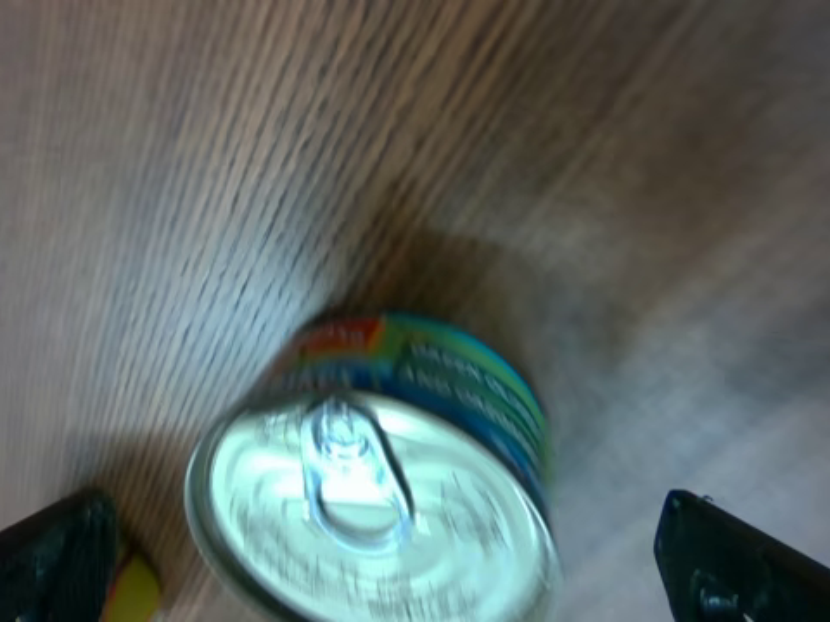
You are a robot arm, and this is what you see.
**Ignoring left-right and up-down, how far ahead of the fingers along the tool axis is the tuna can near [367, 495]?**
The tuna can near [367, 495]: 0.9 cm.

